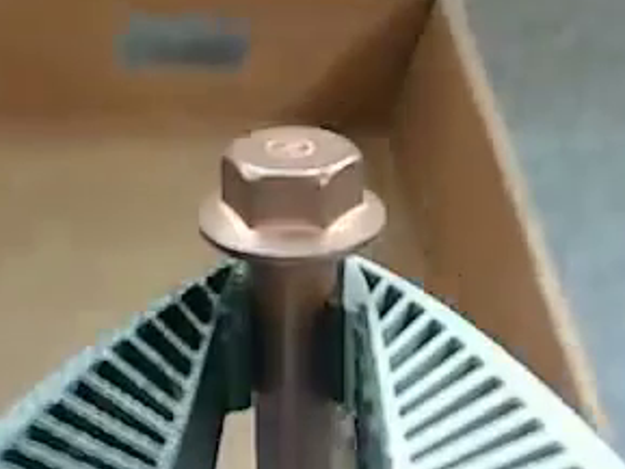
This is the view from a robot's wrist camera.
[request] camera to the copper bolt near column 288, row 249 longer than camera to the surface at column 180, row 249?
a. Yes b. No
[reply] b
